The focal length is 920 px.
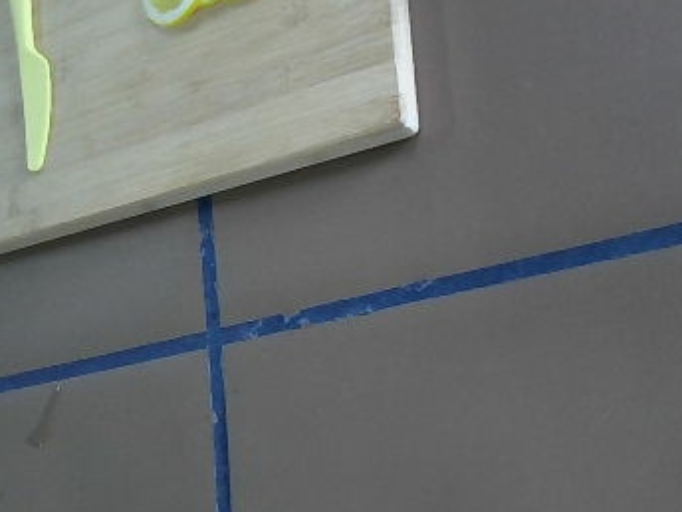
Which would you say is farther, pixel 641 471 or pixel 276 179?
pixel 276 179

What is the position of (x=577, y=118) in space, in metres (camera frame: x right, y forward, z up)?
(0.113, 0.433, 0.066)

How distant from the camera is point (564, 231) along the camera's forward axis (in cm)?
42.5

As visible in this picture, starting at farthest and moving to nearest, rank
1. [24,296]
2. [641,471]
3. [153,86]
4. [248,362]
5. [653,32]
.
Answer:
[24,296]
[153,86]
[248,362]
[653,32]
[641,471]

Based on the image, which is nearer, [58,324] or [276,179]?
[276,179]

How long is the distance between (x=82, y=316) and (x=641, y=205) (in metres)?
0.349

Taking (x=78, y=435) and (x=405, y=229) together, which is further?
(x=78, y=435)

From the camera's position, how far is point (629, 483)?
1.262 feet

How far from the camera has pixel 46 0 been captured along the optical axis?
2.073ft

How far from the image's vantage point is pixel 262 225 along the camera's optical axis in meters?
0.524

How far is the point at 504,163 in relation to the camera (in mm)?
450

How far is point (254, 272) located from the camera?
0.520 meters

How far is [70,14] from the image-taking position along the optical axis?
617 mm

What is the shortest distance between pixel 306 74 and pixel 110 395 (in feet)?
0.730

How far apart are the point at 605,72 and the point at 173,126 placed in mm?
252

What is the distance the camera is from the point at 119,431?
550 millimetres

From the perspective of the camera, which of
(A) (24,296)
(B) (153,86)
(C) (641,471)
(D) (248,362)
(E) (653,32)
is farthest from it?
(A) (24,296)

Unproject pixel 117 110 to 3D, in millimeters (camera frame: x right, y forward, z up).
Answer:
(-132, 578, 86)

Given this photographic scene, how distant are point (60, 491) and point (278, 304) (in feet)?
0.612

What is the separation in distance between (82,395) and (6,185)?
0.147 metres

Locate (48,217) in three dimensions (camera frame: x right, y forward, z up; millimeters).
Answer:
(-178, 593, 23)

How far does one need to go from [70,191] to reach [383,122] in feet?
0.719

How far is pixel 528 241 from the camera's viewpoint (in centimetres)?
43.4
